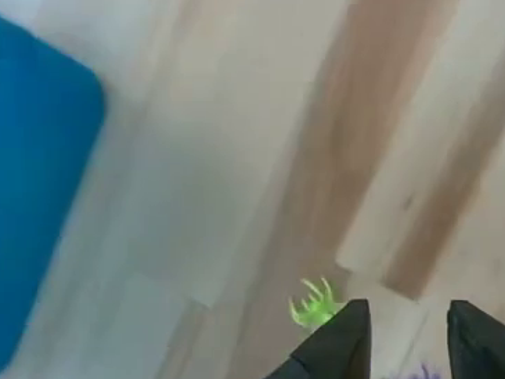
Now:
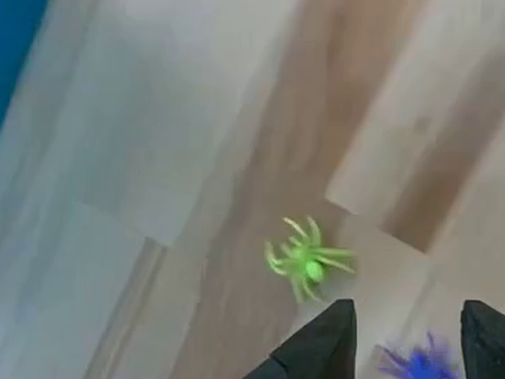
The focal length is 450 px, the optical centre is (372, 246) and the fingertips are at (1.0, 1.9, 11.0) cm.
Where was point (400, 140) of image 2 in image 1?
[391, 216]
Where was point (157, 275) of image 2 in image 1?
[199, 329]
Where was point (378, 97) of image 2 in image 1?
[372, 183]
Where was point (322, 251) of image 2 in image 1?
[334, 305]
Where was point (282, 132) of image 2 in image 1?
[297, 212]
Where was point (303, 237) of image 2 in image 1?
[318, 294]
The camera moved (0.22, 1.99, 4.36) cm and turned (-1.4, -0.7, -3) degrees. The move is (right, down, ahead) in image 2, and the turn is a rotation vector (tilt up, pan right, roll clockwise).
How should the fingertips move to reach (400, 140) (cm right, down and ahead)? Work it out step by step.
Match in image 1: (391, 216)
Lens distortion: small
Corrected for the turn = (391, 216) rotated by (1.4, 0.7, 3) degrees = (398, 206)
Parallax in y = 206 − 140 = 66 px
Pixels from centre = 206 − 246 = -40 px
Depth = (focal length × move down − pixels from centre × move ahead) ÷ parallax = (450 × 1.99 − (-40) × 4.36) ÷ 66 = (895.5 − (-174.4)) ÷ 66 = 1069.9 ÷ 66 = 16.2 cm
Right of the camera = (x − centre x) × depth ÷ focal length = (400 − 372) × 16.2 ÷ 450 = 1.0 cm
Down from the camera = (y − centre y) × depth ÷ focal length = (140 − 246) × 16.2 ÷ 450 = -3.8 cm
From the fingertips = (right, down, depth) − fingertips = (1.0, -3.8, 16.2) − (1.0, 1.9, 11.0) = (0.0, -5.7, 5.2) cm
Between the fingers? no
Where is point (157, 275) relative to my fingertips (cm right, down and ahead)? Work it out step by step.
Match in image 1: (199, 329)
Lens distortion: small
Corrected for the turn = (199, 329) rotated by (1.4, 0.7, 3) degrees = (202, 308)
Parallax in x = 202 − 157 = 45 px
Pixels from centre = 202 − 372 = -170 px
Depth = (focal length × move right − pixels from centre × move ahead) ÷ parallax = (450 × 0.22 − (-170) × 4.36) ÷ 45 = (99 − (-741.2)) ÷ 45 = 840.2 ÷ 45 = 18.7 cm
Right of the camera = (x − centre x) × depth ÷ focal length = (157 − 372) × 18.7 ÷ 450 = -8.9 cm
Down from the camera = (y − centre y) × depth ÷ focal length = (275 − 246) × 18.7 ÷ 450 = 1.2 cm
From the fingertips = (right, down, depth) − fingertips = (-8.9, 1.2, 18.7) − (1.0, 1.9, 11.0) = (-9.9, -0.7, 7.7) cm
Between the fingers? no
